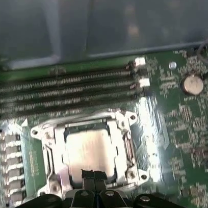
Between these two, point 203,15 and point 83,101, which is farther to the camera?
point 83,101

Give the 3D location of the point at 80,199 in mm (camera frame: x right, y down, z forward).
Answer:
(-13, 51, 107)

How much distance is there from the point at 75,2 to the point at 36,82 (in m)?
0.10

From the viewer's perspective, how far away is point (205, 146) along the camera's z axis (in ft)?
0.69

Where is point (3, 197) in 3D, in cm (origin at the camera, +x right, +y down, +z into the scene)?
(-9.0, 8.5, 17.2)

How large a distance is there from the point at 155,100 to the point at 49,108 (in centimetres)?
10.6

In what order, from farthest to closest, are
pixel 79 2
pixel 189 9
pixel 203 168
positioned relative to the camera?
pixel 203 168 > pixel 189 9 > pixel 79 2

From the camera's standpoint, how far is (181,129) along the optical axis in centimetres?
20.9

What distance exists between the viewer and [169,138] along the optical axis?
0.21m

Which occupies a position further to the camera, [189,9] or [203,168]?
[203,168]

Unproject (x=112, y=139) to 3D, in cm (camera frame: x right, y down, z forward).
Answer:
(0.7, 3.3, 18.9)

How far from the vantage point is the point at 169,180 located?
199 millimetres

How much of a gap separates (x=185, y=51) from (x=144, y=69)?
62 mm

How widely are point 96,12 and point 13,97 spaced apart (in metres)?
0.11

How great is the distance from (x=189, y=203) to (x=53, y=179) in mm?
130

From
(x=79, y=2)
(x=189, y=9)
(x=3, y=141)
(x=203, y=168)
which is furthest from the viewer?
(x=203, y=168)

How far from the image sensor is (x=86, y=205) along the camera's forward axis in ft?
0.33

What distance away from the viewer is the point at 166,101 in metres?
0.21

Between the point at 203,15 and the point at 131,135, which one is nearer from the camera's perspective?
the point at 203,15

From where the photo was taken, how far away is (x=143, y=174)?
19.5cm

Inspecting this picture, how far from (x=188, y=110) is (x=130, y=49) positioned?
0.09 m

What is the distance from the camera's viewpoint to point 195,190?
0.657 ft

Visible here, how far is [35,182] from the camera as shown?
17.9 cm
